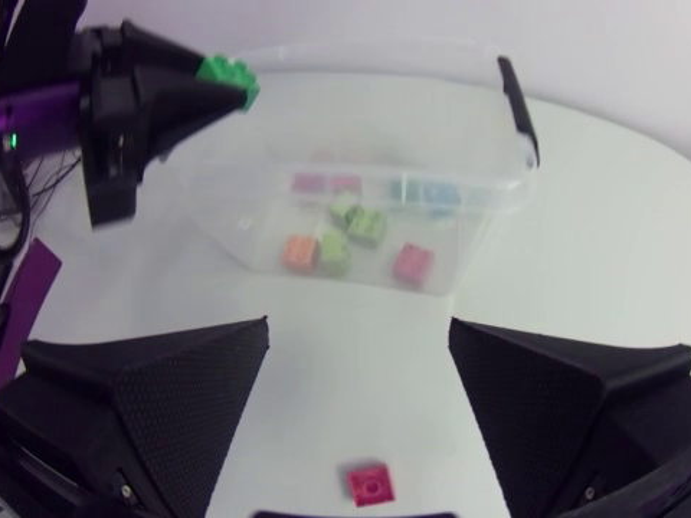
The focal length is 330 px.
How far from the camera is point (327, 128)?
34.0 cm

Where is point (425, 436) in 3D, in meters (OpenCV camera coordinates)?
(0.065, 0.152, 0.243)

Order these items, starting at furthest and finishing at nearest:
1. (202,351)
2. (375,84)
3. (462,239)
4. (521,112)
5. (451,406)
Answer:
1. (375,84)
2. (451,406)
3. (462,239)
4. (521,112)
5. (202,351)

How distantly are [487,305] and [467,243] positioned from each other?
111mm

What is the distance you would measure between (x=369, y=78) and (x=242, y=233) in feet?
0.62

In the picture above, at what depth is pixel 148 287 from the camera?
37.7 cm

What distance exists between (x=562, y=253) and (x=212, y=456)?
1.177 feet

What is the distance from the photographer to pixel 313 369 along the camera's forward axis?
0.960 feet

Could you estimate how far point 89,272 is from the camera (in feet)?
1.37

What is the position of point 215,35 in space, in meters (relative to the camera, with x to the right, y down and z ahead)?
(-0.305, -0.500, 0.572)

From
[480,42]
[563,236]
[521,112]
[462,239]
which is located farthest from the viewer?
[480,42]

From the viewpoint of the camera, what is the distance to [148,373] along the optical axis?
0.05 m

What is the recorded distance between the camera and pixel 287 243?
0.28 m

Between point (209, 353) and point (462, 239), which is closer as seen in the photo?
point (209, 353)

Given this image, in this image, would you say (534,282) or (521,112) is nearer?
(521,112)

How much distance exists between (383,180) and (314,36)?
0.53m

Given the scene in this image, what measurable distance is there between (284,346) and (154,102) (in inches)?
9.72

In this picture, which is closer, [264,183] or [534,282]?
[264,183]

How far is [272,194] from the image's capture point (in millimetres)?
181

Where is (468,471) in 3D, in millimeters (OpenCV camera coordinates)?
(100, 180, 219)

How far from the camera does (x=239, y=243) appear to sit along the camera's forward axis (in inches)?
12.02

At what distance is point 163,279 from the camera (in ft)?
1.24

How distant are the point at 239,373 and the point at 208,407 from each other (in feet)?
0.06
